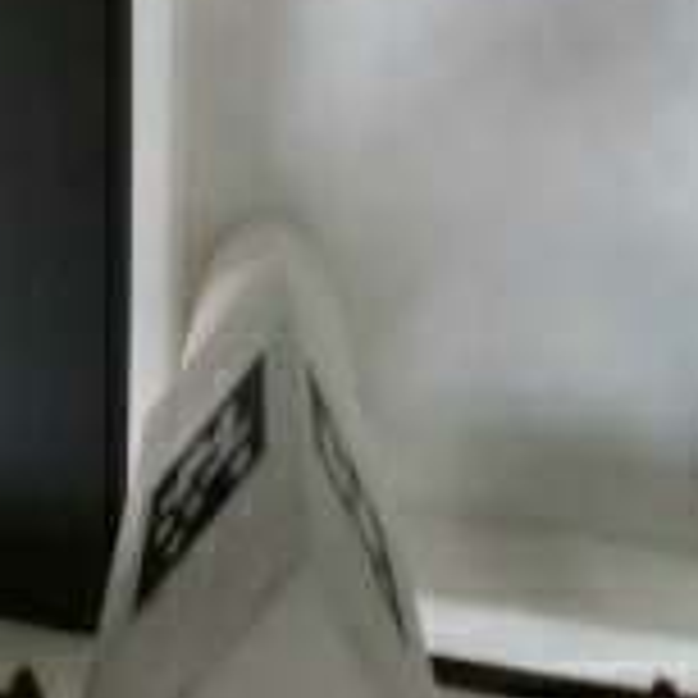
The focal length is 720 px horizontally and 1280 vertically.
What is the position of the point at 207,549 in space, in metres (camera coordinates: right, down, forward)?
(-0.016, 0.013, 0.079)

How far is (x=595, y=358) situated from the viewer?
0.167 meters

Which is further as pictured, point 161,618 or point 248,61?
point 248,61

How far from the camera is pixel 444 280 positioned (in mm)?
161

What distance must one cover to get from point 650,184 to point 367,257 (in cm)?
6.1

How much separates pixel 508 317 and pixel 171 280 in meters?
0.076

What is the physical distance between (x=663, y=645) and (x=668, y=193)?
0.055 meters

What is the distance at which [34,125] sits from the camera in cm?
14.9

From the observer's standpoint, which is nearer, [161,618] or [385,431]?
[161,618]

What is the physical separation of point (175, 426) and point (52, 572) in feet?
0.228

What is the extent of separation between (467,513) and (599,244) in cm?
4.4

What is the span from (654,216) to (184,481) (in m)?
0.114

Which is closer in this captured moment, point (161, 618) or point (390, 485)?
point (161, 618)

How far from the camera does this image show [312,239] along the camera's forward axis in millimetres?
156

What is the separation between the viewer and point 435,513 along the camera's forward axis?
169mm

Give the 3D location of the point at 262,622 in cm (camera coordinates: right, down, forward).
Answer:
(-0.8, 1.4, 6.3)

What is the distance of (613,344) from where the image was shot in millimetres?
167

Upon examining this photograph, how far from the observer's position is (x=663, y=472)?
0.564 feet

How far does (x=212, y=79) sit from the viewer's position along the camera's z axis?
0.490 ft

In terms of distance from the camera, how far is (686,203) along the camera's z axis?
16.3cm

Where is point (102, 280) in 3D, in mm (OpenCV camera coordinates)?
(-54, -9, 155)
